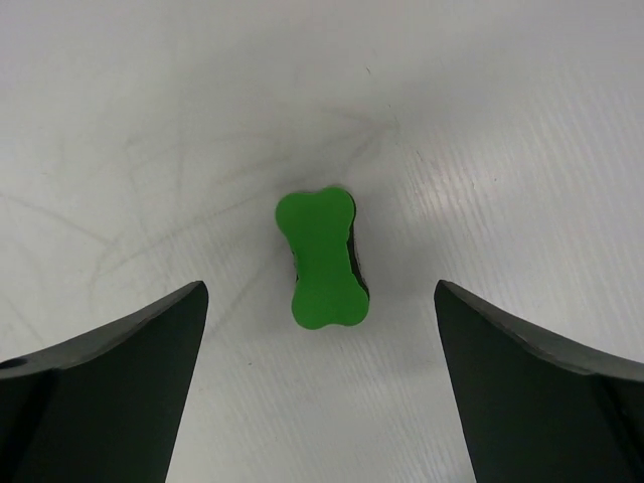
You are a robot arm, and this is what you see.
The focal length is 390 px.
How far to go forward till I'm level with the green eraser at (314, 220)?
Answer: 57 millimetres
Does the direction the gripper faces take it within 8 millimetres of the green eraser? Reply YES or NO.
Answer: NO
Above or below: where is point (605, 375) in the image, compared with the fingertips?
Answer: below
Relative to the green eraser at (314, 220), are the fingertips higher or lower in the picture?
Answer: lower
